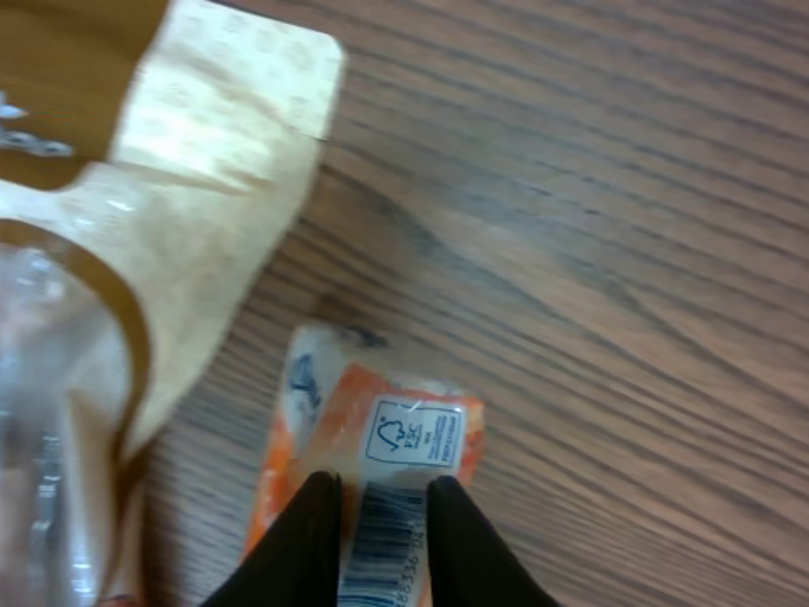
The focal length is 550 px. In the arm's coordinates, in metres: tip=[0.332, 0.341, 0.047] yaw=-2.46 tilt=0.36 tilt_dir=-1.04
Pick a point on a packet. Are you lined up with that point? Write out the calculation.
Packet: at (88, 134)
Where the gripper would land: (388, 497)
Offset right in the picture: about -0.065 m
Offset up in the picture: about 0.069 m
Picture right, in the arm's axes = (cos(yaw), sin(yaw)) = (cos(-2.46), sin(-2.46)) = (-0.777, -0.630)
Picture up, in the arm's axes = (-sin(yaw), cos(yaw)) = (0.630, -0.777)
Move = offset right * picture right + offset up * picture up = -0.065 * (-0.777, -0.630) + 0.069 * (0.630, -0.777) = (0.094, -0.013) m
New position = tip + move = (0.332, 0.341) + (0.094, -0.013) = (0.426, 0.328) m
Distance to move = sqrt(0.094^2 + (-0.013)^2) = 0.095 m
Lined up (within 0.02 m)? 0.095 >= 0.02, so no
